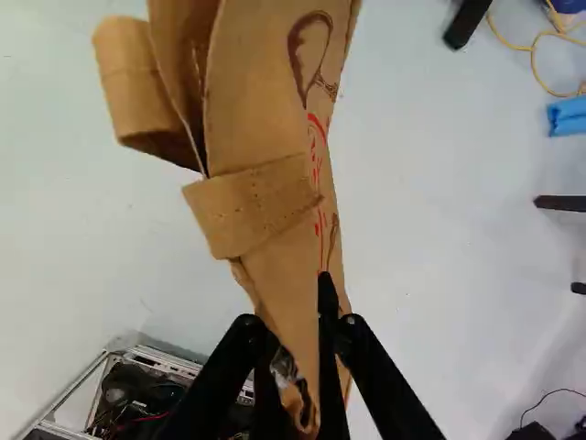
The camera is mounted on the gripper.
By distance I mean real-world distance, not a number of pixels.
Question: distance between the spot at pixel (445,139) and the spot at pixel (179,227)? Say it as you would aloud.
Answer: Eighty-five centimetres.

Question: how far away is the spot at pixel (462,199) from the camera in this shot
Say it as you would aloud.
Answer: Seventy-two centimetres.

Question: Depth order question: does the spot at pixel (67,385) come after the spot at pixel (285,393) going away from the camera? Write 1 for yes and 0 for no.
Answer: 1

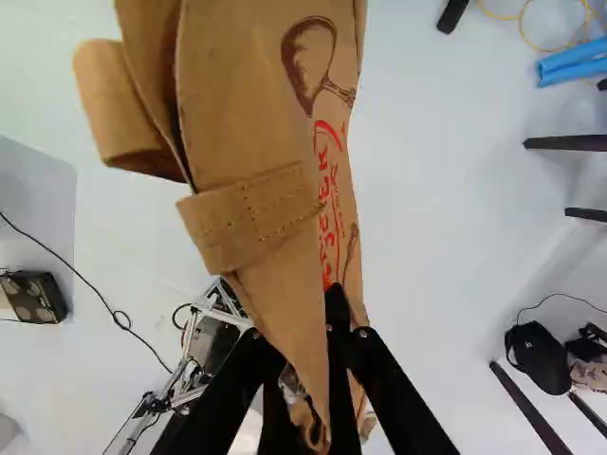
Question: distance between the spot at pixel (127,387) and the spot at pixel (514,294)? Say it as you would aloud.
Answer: Two hundred sixty-seven centimetres.

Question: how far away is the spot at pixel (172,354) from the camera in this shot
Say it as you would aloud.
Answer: One hundred fifty-four centimetres.

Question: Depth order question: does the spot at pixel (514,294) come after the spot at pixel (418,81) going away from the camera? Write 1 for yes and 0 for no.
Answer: 1

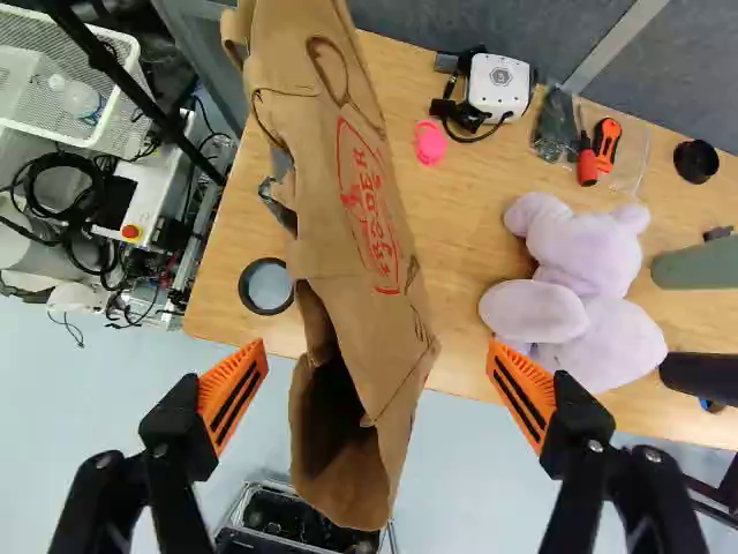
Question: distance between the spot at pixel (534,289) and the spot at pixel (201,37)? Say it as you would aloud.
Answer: Ninety centimetres.

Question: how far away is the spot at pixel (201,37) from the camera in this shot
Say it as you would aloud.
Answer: Sixty-three centimetres.

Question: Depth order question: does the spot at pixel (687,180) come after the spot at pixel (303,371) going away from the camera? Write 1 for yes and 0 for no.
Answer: 1

